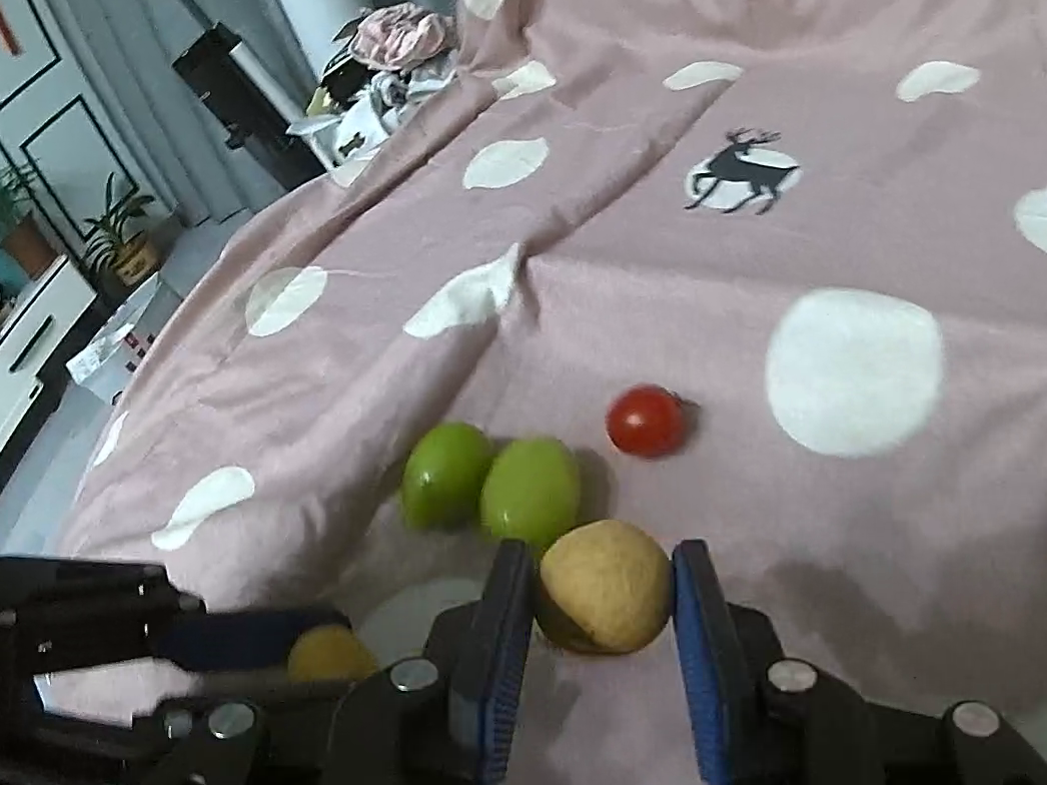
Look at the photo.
Teleop here, how wide is the tan fruit located at (x=607, y=575) so I can set the jaws?
1. 2.3 cm
2. 4.5 cm
1.
farther from camera: the green fruit located at (x=445, y=471) or the tan fruit located at (x=607, y=575)?
1. the tan fruit
2. the green fruit
2.
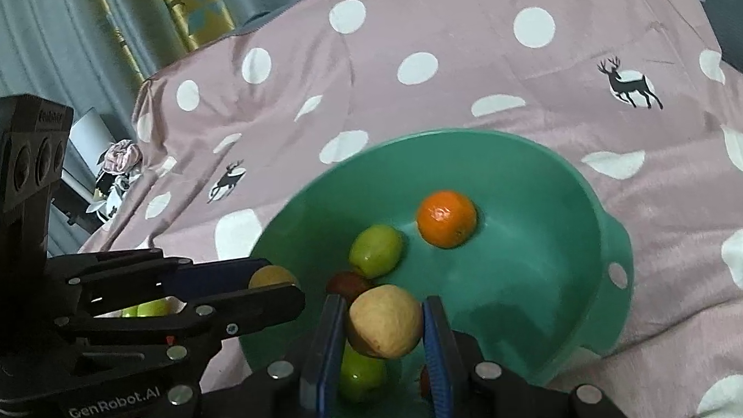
Teleop here, how wide is the green fruit located at (x=377, y=250) so I can set the jaws?
1. 3.6 cm
2. 2.2 cm
3. 1.3 cm
1.
farther from camera: the green bowl or the tan fruit located at (x=386, y=314)?
1. the tan fruit
2. the green bowl
2.
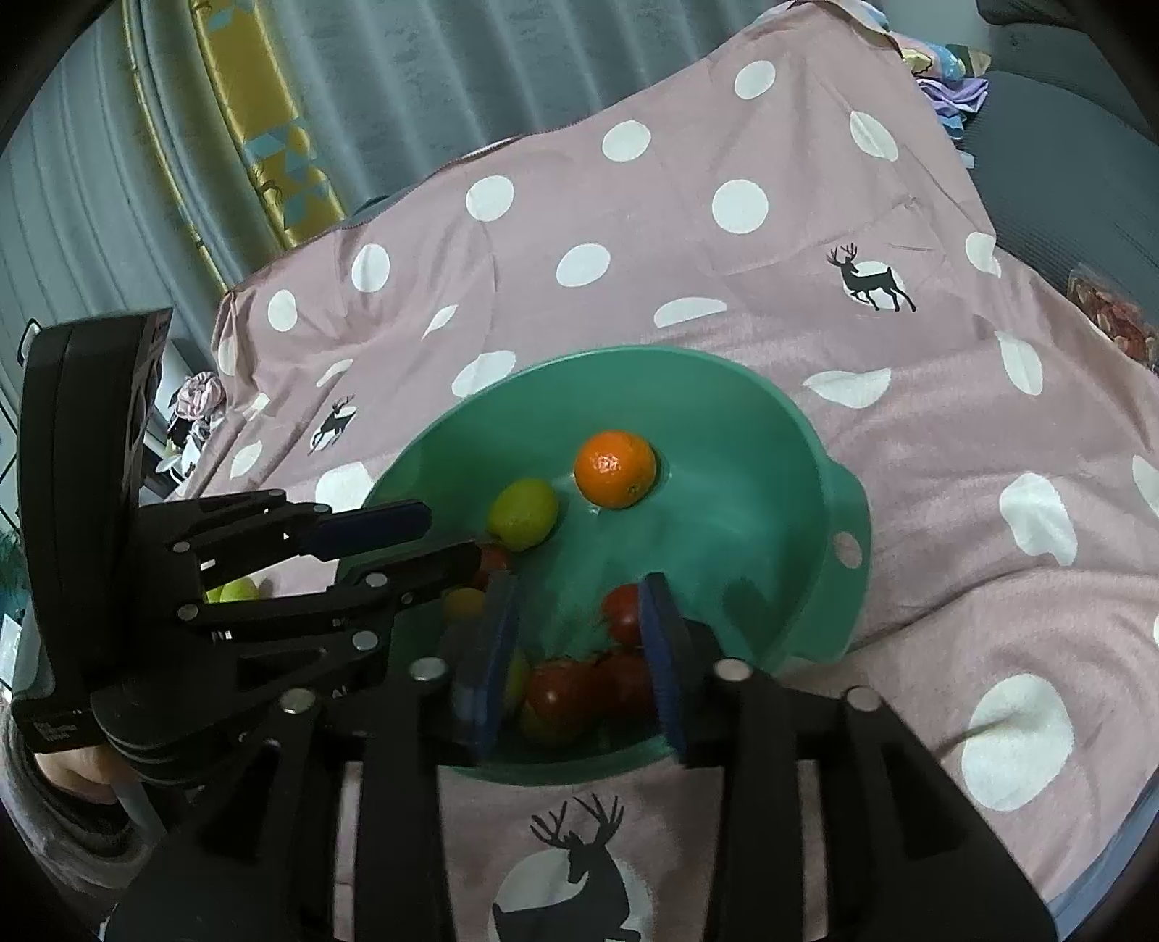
Teleop here, how wide is the fruit located at (x=613, y=469) so I can set the jaws?
1. 9.1 cm
2. 4.5 cm
3. 1.1 cm
4. 2.2 cm
2.
farther from camera: the brighter red tomato located at (x=621, y=603) or the fruit located at (x=613, y=469)?
1. the fruit
2. the brighter red tomato
1.
